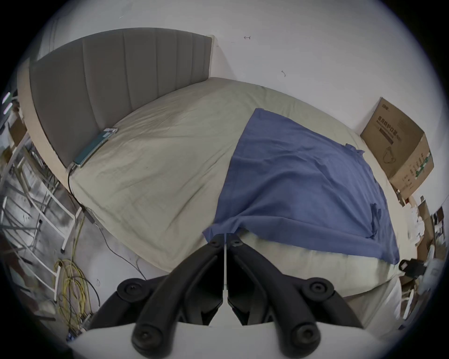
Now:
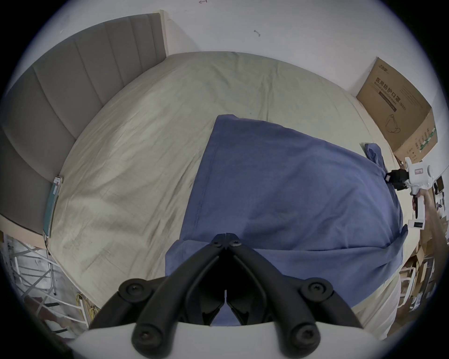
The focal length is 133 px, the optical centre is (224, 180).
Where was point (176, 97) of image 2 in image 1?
[225, 107]
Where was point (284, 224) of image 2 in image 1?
[292, 178]
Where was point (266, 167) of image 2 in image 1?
[281, 152]
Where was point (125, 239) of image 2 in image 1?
[185, 167]
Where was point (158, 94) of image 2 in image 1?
[210, 102]
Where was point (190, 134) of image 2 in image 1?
[236, 128]
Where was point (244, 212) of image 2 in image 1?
[269, 166]
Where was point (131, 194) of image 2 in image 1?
[195, 145]
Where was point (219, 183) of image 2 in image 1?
[254, 151]
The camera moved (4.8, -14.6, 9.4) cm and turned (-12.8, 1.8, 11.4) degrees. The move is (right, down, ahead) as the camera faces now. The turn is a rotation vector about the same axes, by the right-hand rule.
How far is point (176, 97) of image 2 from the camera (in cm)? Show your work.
Match in image 1: (225, 107)
Lens distortion: too large to triangulate
Depth by eye ≈ 28.5 cm
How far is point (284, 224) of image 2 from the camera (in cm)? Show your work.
Match in image 1: (292, 178)
Lens distortion: too large to triangulate
Depth by eye ≈ 15.8 cm
